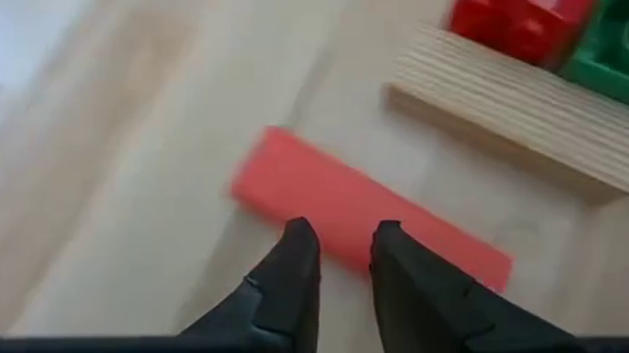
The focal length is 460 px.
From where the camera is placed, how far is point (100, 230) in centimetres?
14.2

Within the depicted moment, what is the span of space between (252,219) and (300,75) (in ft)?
0.164

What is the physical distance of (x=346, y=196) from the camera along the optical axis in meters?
0.134

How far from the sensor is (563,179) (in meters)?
0.135

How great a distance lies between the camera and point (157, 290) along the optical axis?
0.137 metres

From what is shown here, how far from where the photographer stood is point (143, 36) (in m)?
0.158

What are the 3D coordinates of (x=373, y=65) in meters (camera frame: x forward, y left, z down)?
(0.152, -0.019, -0.037)

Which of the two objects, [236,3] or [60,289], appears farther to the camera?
[236,3]

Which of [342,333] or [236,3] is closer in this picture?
[342,333]

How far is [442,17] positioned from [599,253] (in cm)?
8.7

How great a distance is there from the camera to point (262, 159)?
0.138 meters

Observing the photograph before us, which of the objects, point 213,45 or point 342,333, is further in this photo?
point 213,45

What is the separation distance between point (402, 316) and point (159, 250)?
86 mm

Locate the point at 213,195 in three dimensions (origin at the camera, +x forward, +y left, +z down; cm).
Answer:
(14.4, 3.1, 0.6)

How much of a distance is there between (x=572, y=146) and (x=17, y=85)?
0.178 metres

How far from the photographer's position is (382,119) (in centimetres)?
14.7

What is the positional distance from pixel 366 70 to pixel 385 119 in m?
0.018

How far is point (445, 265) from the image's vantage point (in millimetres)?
82

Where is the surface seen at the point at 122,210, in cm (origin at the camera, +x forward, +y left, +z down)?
(14.4, 6.0, 1.1)

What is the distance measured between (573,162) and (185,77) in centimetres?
12.1

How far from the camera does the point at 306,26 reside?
15.6 cm
